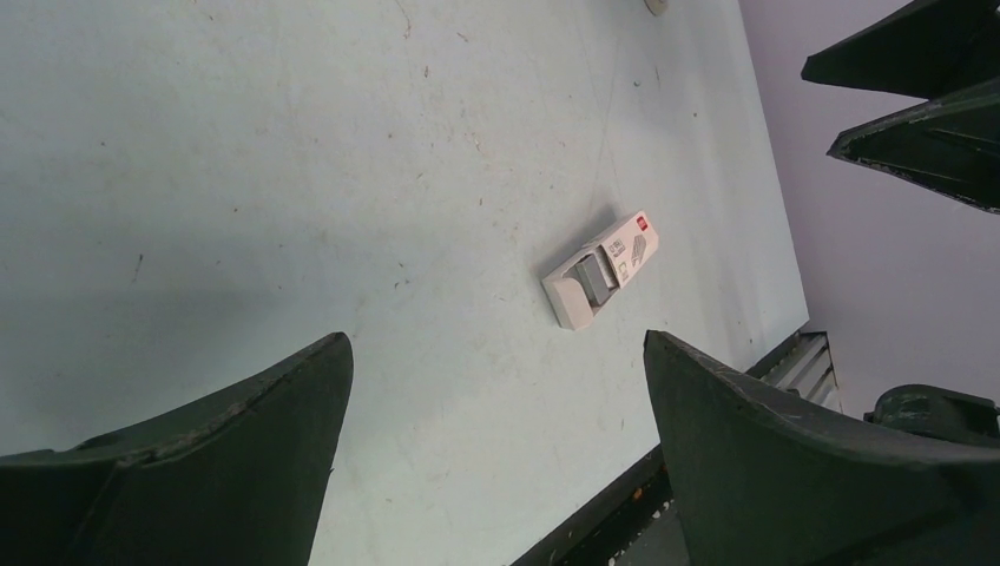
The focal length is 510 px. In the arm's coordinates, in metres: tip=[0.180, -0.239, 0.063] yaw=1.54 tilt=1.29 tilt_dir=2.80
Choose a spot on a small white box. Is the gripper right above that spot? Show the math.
Small white box: at (594, 274)
Spot straight below the gripper: (385, 361)
Gap right in the picture ≈ 0.119 m
Gap up in the picture ≈ 0.056 m
Picture right, in the arm's axes = (cos(yaw), sin(yaw)) = (cos(1.54), sin(1.54)) = (0.031, 1.000)
Picture up, in the arm's axes = (-sin(yaw), cos(yaw)) = (-1.000, 0.031)
Move = gap right × picture right + gap up × picture up = 0.119 × (0.031, 1.000) + 0.056 × (-1.000, 0.031) = (-0.052, 0.121) m
New position = tip + move = (0.180, -0.239) + (-0.052, 0.121) = (0.128, -0.118) m
Distance to move = √((-0.052)² + 0.121²) = 0.132 m
Lined up (within 0.02 m)? 0.132 ≥ 0.02, so no
